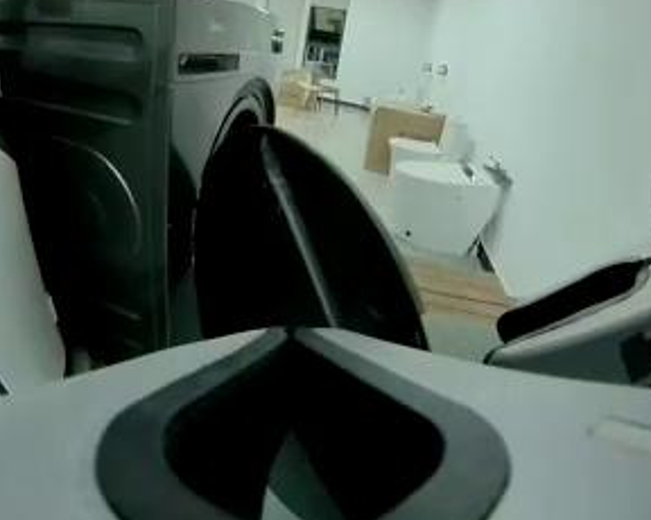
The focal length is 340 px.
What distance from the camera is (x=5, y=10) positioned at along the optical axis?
0.32 meters

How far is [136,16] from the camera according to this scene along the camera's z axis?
324 mm

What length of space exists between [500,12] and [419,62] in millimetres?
2580

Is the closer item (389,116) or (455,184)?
(455,184)

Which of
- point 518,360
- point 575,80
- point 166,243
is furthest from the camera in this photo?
point 575,80

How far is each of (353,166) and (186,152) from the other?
9.482ft

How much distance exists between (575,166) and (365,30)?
168.60 inches

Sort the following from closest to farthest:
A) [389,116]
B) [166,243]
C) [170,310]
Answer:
[166,243]
[170,310]
[389,116]

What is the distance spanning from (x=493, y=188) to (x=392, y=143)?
1081 millimetres

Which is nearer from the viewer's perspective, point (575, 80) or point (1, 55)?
point (1, 55)

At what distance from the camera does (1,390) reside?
1.024ft

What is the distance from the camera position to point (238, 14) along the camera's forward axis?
0.46m

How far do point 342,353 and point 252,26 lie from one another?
0.63 m

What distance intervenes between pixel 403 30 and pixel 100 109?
17.173 ft

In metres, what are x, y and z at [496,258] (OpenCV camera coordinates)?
(0.997, 0.025, 1.967)

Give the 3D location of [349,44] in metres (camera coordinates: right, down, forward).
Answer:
(0.430, -3.185, 4.445)

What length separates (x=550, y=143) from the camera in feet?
5.00

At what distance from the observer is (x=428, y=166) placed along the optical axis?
2167mm

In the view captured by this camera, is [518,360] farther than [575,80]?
No

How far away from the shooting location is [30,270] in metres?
0.40

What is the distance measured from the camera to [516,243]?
5.836ft

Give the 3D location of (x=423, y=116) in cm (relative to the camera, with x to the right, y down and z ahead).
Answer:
(90.4, -123.3, 282.2)

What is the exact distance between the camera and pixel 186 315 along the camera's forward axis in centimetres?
65.9
